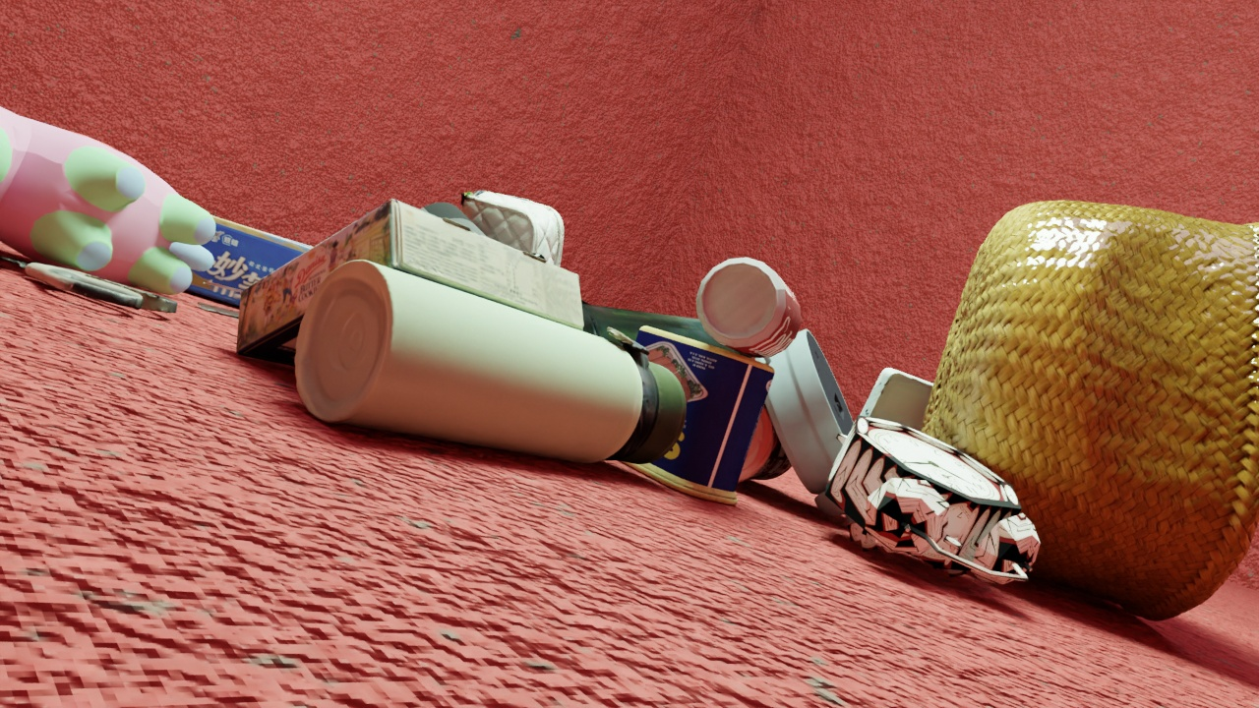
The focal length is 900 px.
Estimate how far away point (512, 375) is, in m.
0.450
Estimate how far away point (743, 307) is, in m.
0.543
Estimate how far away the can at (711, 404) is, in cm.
61.1
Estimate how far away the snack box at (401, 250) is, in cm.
53.1
